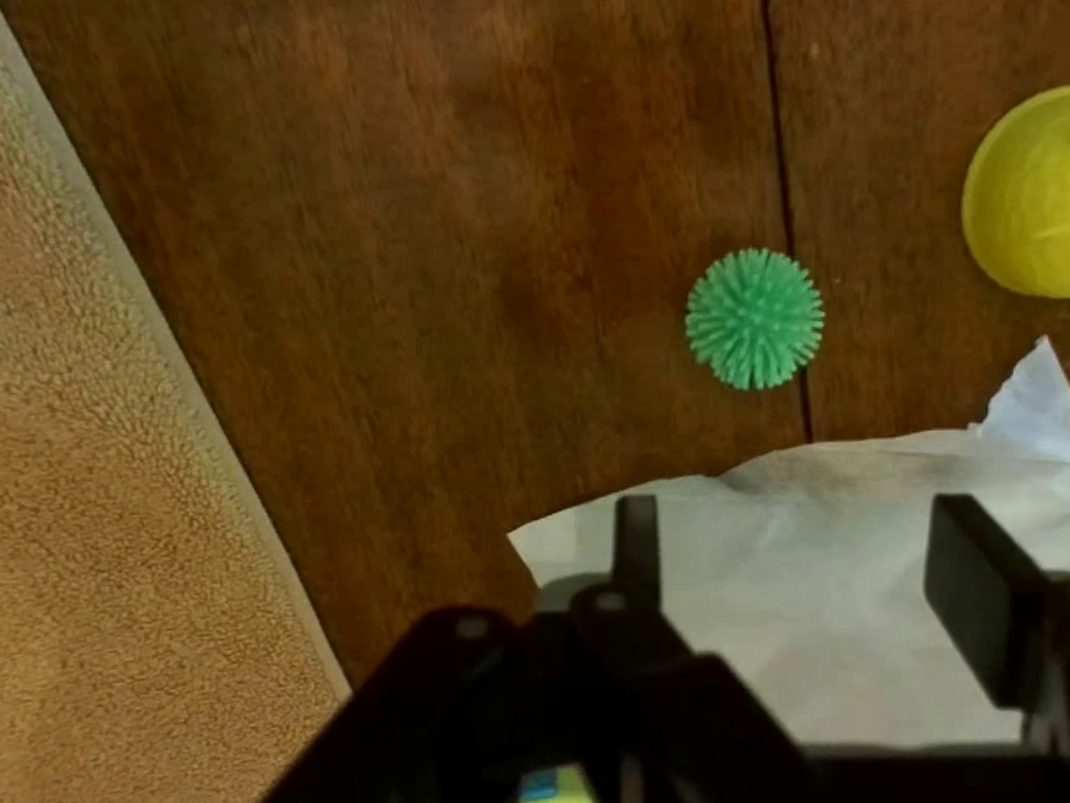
**Pushing it toward the image centre, which direction does the green ball at 753,306 go: right or left?**
left

**Should the operator aim the camera further left or right to push the green ball at 753,306 out of the frame sooner?**
left

